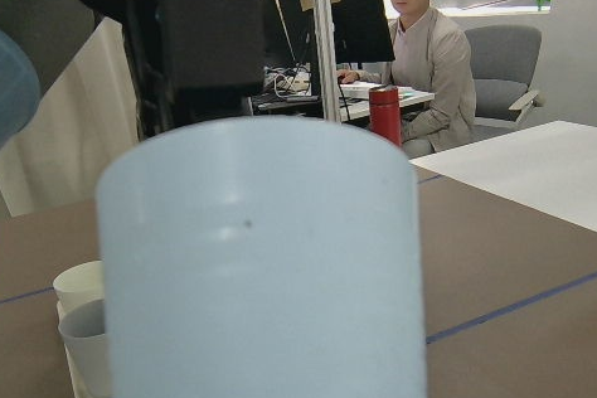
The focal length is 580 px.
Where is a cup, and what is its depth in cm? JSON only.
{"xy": [82, 330], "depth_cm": 59.3}
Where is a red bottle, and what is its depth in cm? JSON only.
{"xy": [384, 100], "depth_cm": 123.8}
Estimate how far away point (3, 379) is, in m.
0.653
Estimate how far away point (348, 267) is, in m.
0.132
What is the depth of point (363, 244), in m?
0.135
